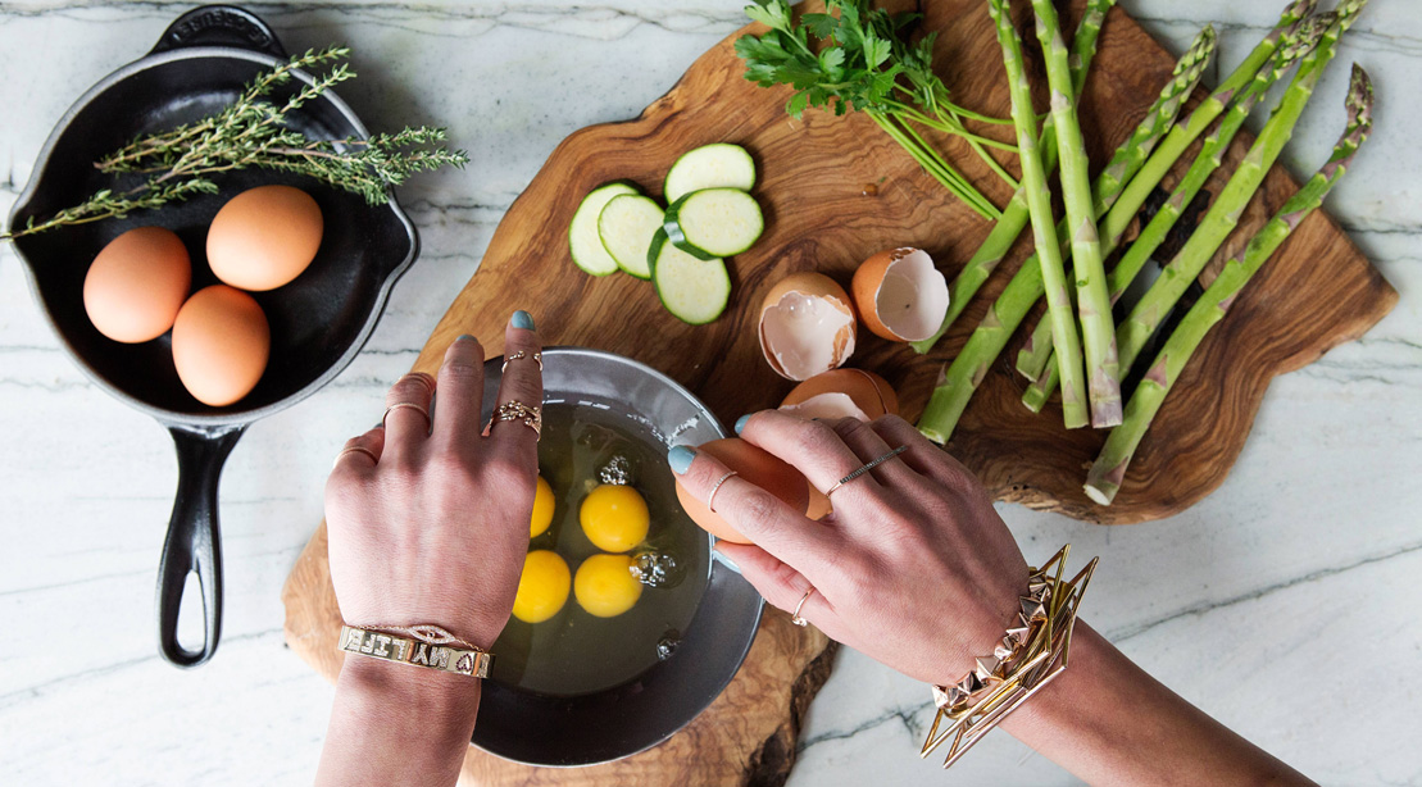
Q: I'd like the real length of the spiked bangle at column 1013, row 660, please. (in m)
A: 0.091 m
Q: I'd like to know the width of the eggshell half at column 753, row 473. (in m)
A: 0.044 m
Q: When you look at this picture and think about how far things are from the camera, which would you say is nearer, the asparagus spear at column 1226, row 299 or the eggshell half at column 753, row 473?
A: The eggshell half
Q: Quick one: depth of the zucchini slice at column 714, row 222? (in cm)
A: 44.6 cm
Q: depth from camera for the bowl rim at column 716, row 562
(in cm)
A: 43.8 cm
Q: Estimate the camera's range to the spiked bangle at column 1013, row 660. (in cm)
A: 34.2 cm
